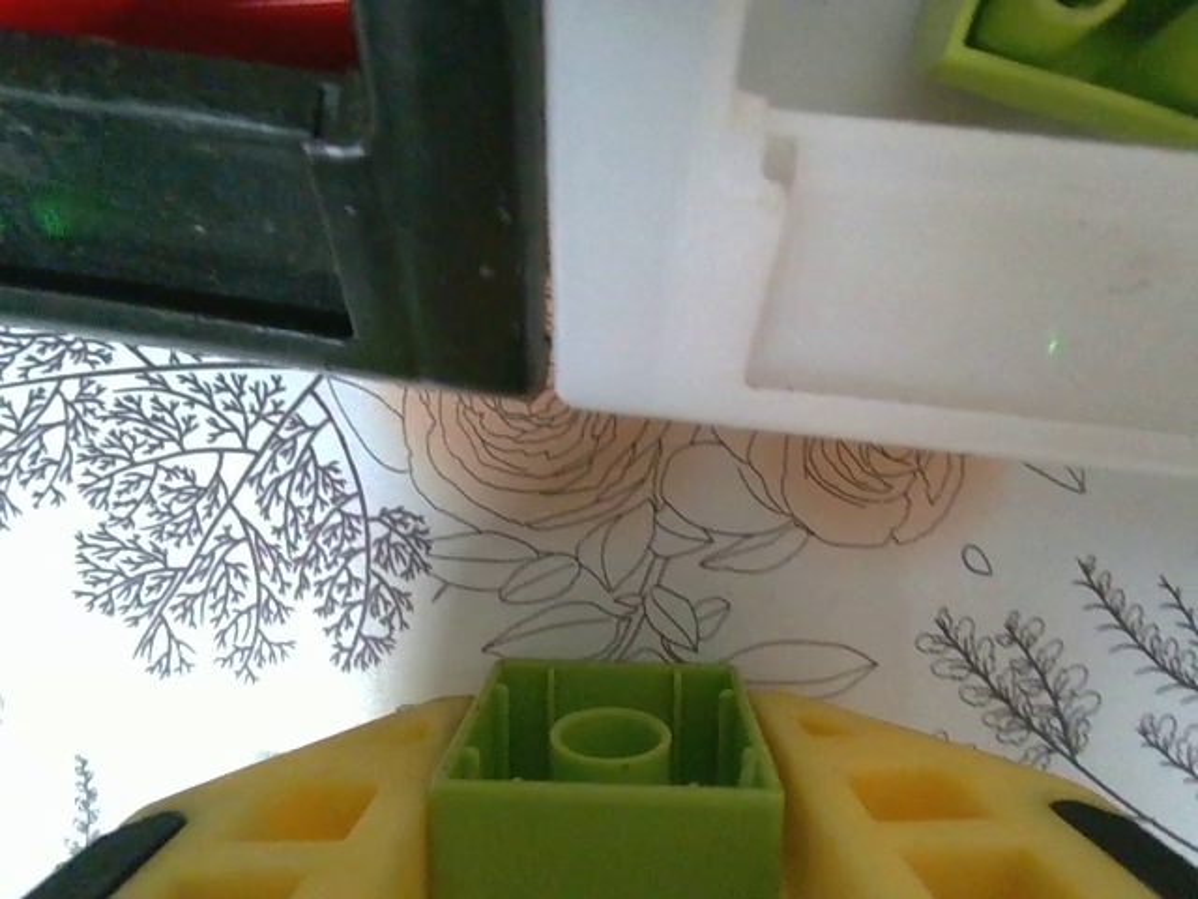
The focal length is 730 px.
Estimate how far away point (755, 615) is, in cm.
9.4
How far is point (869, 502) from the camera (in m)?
0.093
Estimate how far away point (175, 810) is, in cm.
6.4
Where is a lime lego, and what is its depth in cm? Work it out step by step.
Location: (603, 804)
Opposite edges: (435, 779), (777, 779)
Size in the image = 777 − 435 = 342 px
Actual size ≈ 3.2 cm
Depth = focal length × actual size ÷ size in the image = 730 × 3.2 ÷ 342 = 6.8 cm
